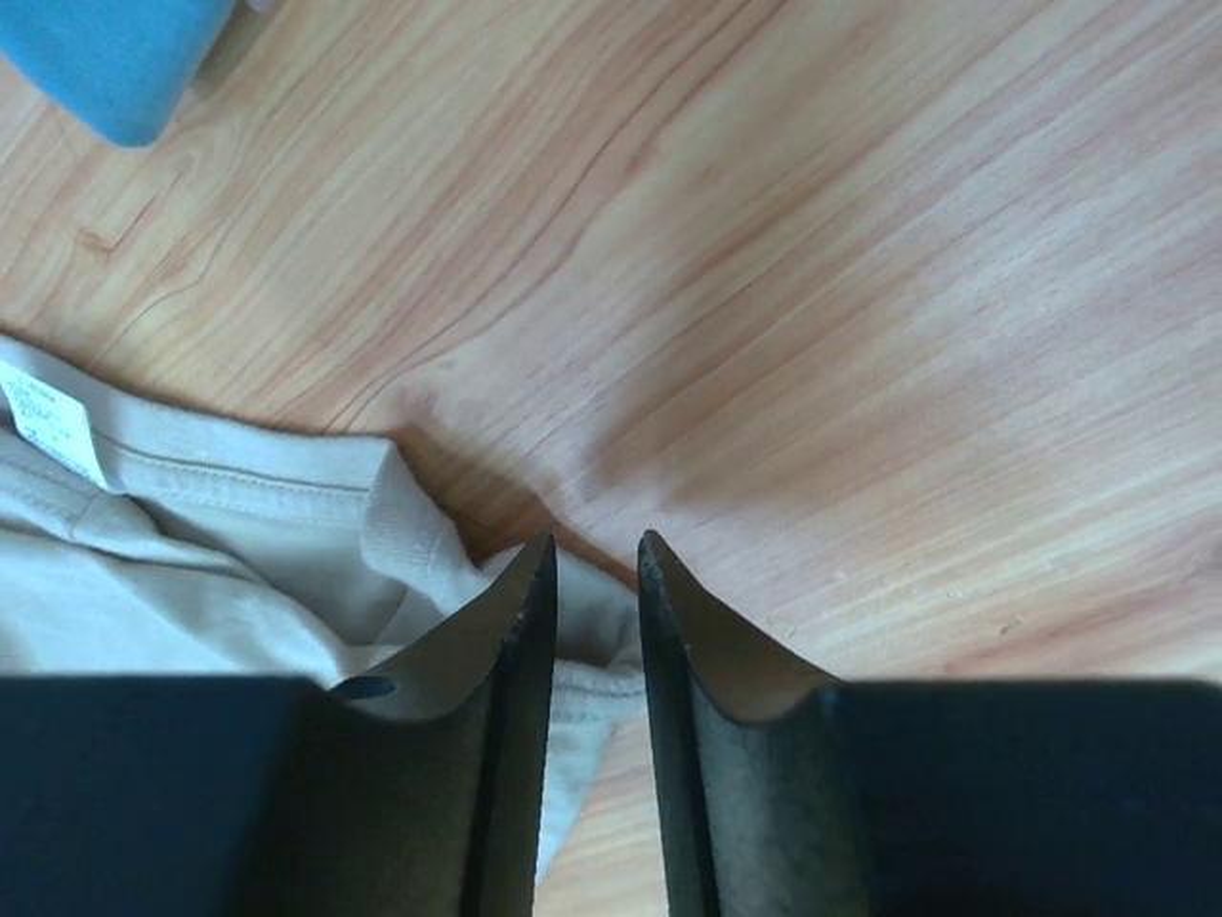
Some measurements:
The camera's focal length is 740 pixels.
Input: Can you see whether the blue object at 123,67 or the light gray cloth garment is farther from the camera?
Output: the light gray cloth garment
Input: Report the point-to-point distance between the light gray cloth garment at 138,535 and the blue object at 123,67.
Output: 4.6 inches
